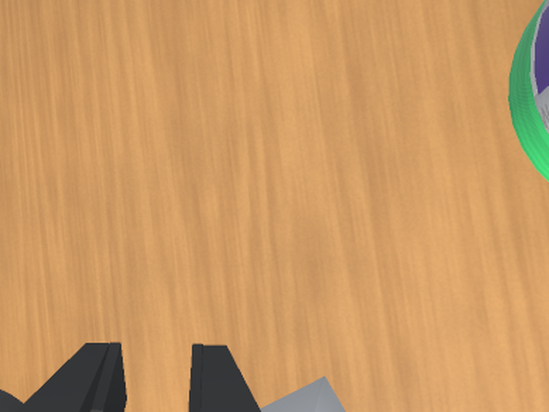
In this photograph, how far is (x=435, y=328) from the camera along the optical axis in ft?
0.39

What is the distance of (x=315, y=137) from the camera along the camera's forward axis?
0.13m

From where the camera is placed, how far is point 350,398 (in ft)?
0.39

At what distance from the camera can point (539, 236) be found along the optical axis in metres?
0.12

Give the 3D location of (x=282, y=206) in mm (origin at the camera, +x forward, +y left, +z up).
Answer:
(129, -2, -1)

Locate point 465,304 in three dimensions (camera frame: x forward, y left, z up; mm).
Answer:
(118, -46, -25)

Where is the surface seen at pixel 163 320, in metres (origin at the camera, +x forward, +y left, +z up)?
(0.130, 0.034, -0.035)

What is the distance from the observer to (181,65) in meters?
0.14

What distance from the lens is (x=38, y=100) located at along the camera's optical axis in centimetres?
14.8

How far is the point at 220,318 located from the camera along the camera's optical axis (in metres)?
0.13

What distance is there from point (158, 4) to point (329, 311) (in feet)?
0.35

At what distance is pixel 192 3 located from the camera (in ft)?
0.47

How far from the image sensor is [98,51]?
0.478 ft
